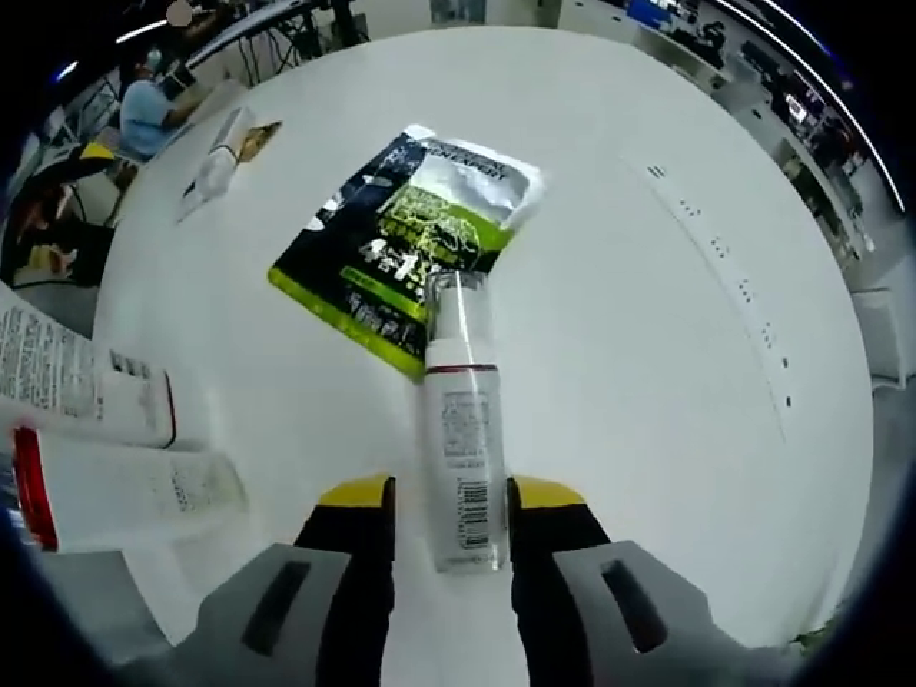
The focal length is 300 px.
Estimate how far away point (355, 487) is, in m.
0.09
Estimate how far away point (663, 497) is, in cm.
11.8
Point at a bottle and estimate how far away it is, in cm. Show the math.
Location: (463, 418)
Edges: (423, 424), (500, 418)
Size in pixels = sqrt((500 - 423)^2 + (424 - 418)^2) = 77 px
Physical size ≈ 2.9 cm
Distance = focal length * physical size / size in pixels = 300 * 2.9 / 77 = 11.3 cm
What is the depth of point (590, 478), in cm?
12.4
